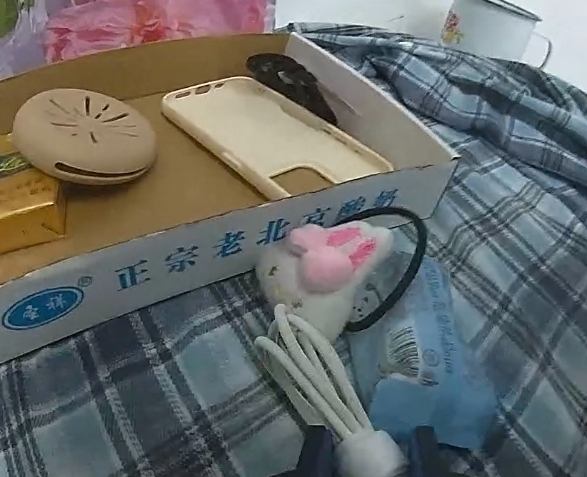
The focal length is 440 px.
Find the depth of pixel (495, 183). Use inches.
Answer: 10.2
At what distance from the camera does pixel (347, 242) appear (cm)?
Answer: 15.4
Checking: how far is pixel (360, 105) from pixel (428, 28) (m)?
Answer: 0.350
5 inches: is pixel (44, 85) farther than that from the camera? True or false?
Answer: true
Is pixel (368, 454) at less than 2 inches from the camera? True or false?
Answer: false
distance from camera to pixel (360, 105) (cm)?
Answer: 25.6
